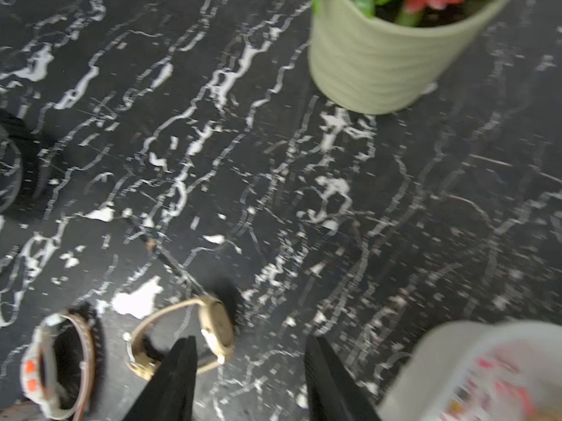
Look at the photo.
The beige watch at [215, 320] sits 10.8 centimetres from the gripper's fingertips.
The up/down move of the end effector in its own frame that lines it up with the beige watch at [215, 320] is 7.3 centimetres down.
